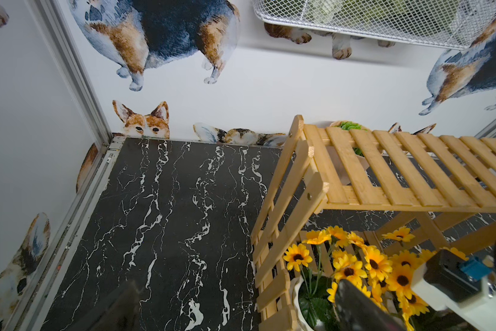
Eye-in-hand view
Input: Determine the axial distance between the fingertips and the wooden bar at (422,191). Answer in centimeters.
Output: 9.9
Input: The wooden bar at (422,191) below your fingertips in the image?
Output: no
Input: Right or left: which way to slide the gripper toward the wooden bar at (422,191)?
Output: right
